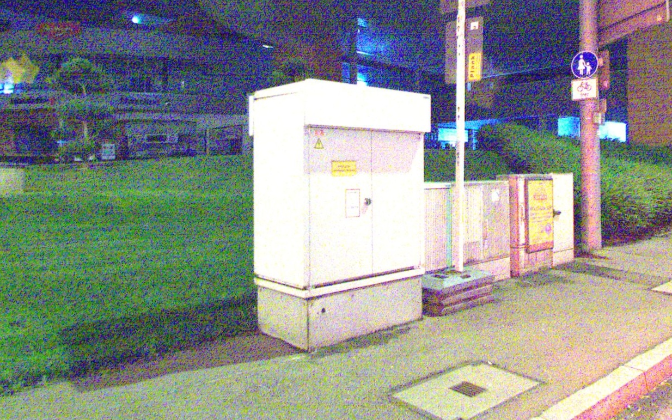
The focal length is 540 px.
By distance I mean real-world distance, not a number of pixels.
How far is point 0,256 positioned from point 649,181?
10.5 meters

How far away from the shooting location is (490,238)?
6.04 metres

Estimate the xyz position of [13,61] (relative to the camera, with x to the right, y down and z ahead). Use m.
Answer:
(-31.04, -13.85, 53.08)

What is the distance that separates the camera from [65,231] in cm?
601

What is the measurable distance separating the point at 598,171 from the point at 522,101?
3842 cm

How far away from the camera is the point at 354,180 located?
4.20m

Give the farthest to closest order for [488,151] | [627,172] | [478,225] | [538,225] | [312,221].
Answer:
[488,151], [627,172], [538,225], [478,225], [312,221]

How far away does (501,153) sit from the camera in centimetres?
1560

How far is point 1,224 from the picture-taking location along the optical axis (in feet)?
19.4

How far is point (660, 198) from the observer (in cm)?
1001

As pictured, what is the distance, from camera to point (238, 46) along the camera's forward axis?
52.6m

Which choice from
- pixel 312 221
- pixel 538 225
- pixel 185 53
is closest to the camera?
pixel 312 221

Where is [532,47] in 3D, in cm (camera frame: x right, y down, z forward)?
(1733, -1373, 4554)

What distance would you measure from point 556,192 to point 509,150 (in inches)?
316

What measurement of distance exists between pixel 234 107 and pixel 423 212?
4961 cm

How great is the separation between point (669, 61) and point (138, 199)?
24.8 metres

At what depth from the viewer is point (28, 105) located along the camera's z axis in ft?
160

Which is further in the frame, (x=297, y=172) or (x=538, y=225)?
(x=538, y=225)

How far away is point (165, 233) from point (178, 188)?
309 cm

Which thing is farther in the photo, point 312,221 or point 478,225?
point 478,225

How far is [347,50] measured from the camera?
47.4 metres

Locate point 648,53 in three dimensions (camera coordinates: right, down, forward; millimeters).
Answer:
(14775, -7065, 24214)

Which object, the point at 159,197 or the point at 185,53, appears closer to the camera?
the point at 159,197
